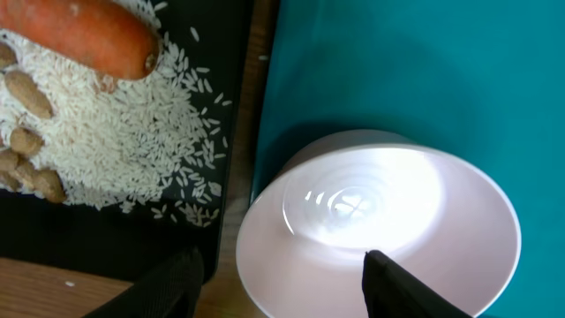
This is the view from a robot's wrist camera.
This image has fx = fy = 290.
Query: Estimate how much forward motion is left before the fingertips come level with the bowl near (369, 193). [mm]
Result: 66 millimeters
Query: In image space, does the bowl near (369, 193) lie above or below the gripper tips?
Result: above
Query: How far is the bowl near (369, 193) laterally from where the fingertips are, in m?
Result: 0.049 meters right
